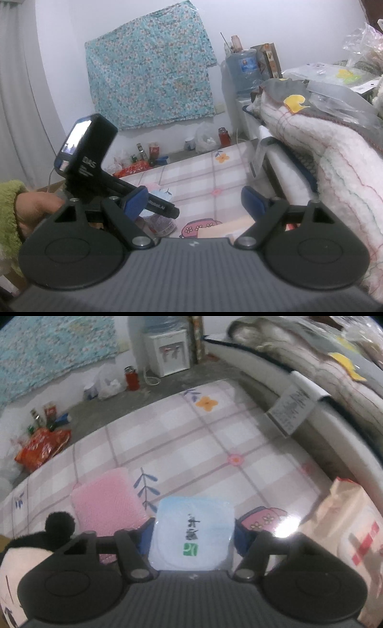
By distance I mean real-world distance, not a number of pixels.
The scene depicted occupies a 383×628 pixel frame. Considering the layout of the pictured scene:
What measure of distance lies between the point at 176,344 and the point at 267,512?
133.9 cm

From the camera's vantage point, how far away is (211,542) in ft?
0.373

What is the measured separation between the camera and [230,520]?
0.123m

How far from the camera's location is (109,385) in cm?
111.0

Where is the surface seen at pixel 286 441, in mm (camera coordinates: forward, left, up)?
(250, -146, 60)

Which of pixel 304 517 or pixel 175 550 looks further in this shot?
pixel 304 517

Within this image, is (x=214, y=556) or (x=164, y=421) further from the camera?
(x=164, y=421)

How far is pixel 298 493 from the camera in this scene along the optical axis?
0.206 metres

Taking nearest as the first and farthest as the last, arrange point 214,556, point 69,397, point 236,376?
1. point 214,556
2. point 236,376
3. point 69,397

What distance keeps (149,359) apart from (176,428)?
1.321 m

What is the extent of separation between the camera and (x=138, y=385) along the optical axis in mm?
1143

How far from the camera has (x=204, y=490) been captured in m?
0.223

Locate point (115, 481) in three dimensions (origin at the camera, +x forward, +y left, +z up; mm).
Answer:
(204, 94, -2)

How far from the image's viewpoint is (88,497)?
19.3 centimetres

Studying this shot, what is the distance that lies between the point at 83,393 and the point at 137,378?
0.509 metres

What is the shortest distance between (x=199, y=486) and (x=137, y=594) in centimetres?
18.2

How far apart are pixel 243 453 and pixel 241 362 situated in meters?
0.196

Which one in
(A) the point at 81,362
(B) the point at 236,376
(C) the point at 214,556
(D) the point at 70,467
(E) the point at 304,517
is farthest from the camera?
(A) the point at 81,362

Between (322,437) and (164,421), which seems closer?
(322,437)

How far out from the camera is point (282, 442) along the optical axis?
0.821 ft

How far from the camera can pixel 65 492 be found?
237 millimetres

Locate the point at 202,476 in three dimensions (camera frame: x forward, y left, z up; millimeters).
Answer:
(233, -13, 5)

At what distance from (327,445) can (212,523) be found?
209 mm
